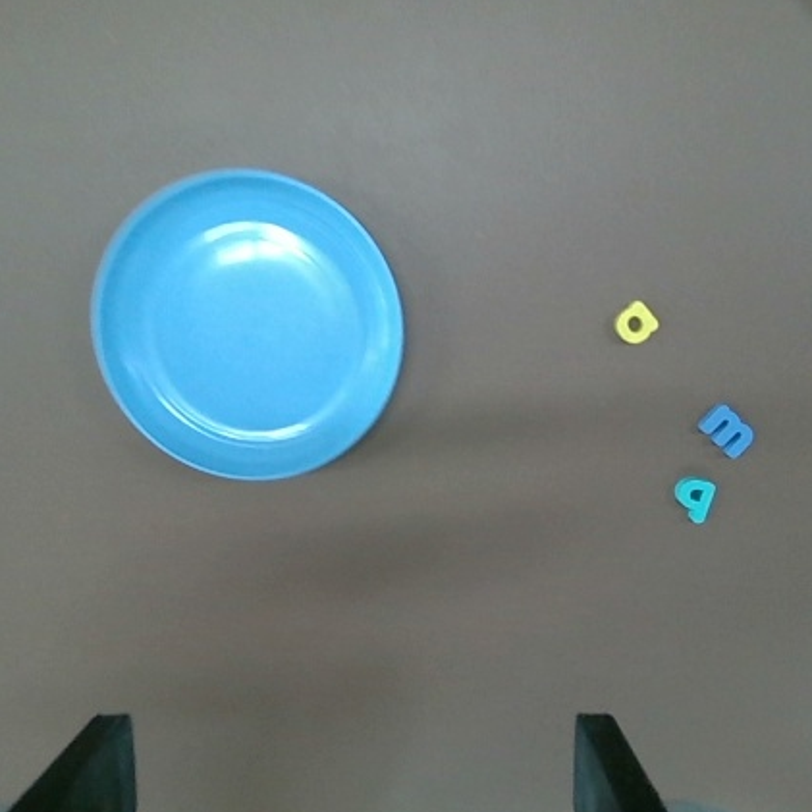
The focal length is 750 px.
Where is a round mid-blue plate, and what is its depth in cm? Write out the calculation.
Pixel: (249, 305)
Endpoints: (93, 324), (402, 324)
Apparent size = 402 - 93 = 309 px
Physical size ≈ 19.7 cm
Distance from the camera = focal length * physical size / apparent size = 750 * 19.7 / 309 = 47.8 cm
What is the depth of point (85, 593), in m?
0.54
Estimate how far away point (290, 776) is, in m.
0.58
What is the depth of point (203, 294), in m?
0.49
